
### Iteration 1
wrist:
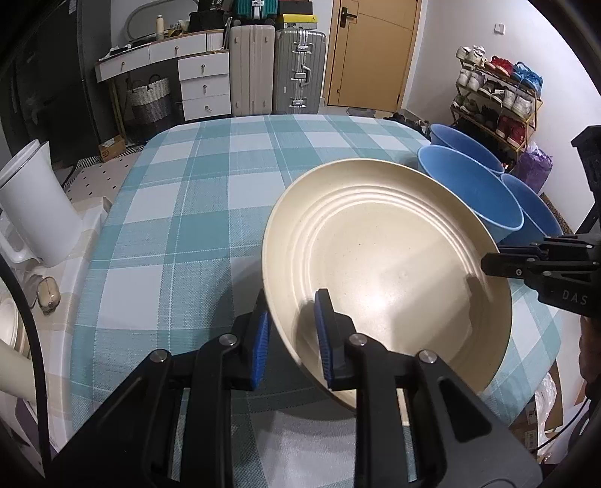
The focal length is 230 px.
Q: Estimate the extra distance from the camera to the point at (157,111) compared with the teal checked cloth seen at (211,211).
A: Approx. 117.3 centimetres.

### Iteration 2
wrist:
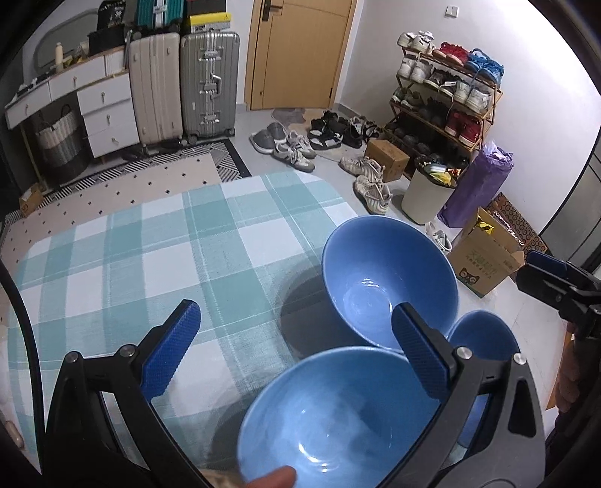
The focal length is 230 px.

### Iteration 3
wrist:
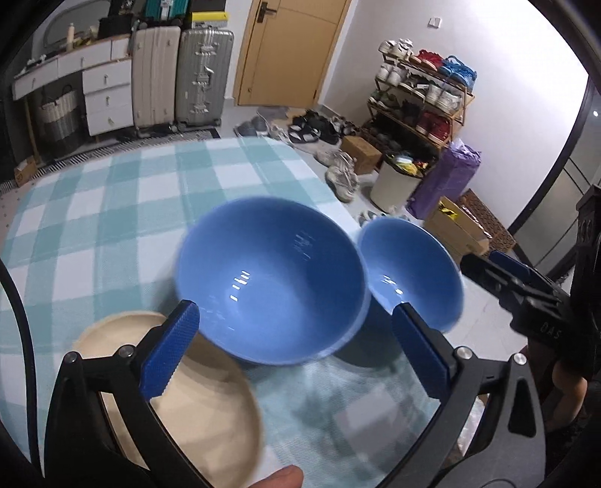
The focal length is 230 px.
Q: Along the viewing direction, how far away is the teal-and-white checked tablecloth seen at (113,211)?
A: Approx. 33.5 centimetres.
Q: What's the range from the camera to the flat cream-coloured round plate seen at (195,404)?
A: Approx. 18.4 centimetres.
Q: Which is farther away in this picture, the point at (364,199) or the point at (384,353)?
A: The point at (364,199).

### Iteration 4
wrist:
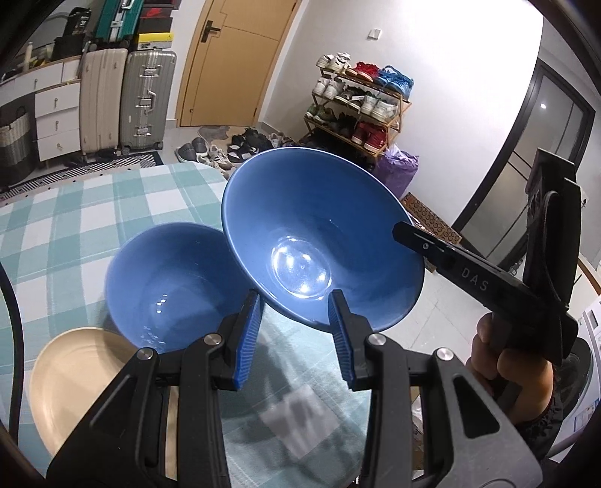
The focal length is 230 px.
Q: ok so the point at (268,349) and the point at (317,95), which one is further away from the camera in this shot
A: The point at (317,95).
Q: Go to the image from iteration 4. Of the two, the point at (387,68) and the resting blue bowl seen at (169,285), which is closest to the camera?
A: The resting blue bowl seen at (169,285).
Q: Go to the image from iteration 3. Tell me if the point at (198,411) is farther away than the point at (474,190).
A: No.
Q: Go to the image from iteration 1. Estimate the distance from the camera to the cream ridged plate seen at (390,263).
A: Approx. 17.8 centimetres.
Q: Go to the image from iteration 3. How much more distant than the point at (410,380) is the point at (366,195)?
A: Approx. 134.0 centimetres.
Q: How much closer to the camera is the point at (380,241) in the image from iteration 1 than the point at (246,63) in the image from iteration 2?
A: 155.0 centimetres.
